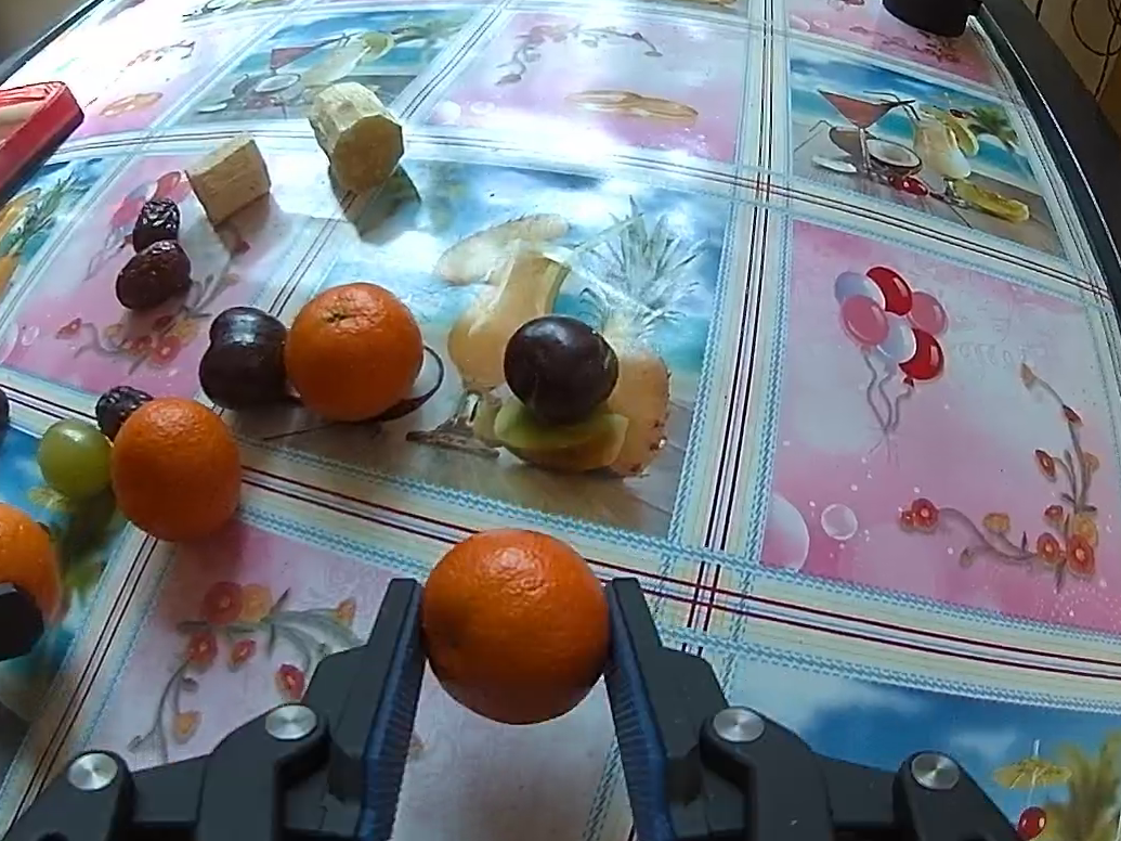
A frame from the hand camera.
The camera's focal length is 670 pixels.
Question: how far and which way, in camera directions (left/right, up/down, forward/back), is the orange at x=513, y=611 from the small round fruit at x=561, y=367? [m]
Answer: 0.012 meters left; 0.043 meters down; 0.059 meters back

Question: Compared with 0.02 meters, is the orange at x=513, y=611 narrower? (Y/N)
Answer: N

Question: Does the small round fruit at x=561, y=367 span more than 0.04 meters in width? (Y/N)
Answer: N

